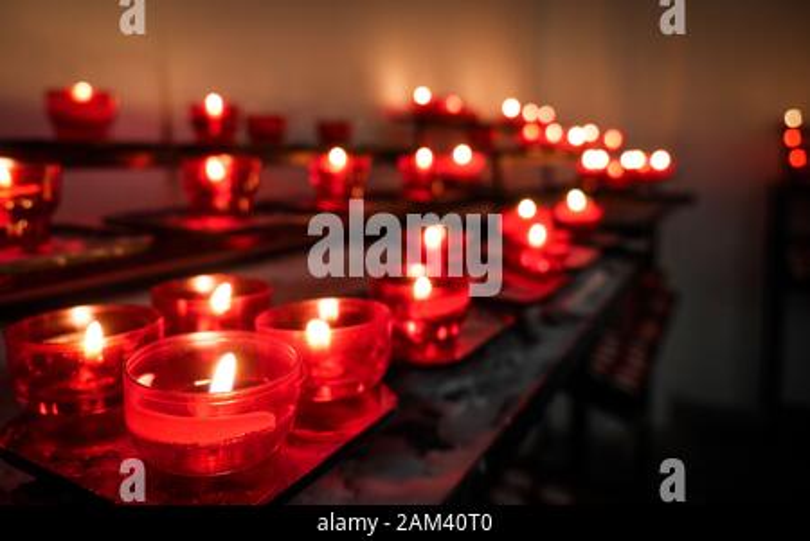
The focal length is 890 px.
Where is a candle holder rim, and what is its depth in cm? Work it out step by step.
Position in the image: (218, 396)
Edge pixels: (125, 371), (301, 363)
Size in pixels = sqrt((301 - 125)**2 + (371 - 363)**2) = 176 px
Real size ~ 6.4 cm
Depth = focal length * real size / size in pixels = 890 * 6.4 / 176 = 32.4 cm
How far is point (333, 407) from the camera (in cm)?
37.4
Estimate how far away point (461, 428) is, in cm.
41.2
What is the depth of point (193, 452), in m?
0.307
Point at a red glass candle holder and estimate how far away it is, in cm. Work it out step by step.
Position in the image: (211, 401)
Edge pixels: (125, 417), (301, 383)
Size in pixels = sqrt((301 - 125)**2 + (417 - 383)**2) = 179 px
Real size ~ 6.3 cm
Depth = focal length * real size / size in pixels = 890 * 6.3 / 179 = 31.3 cm
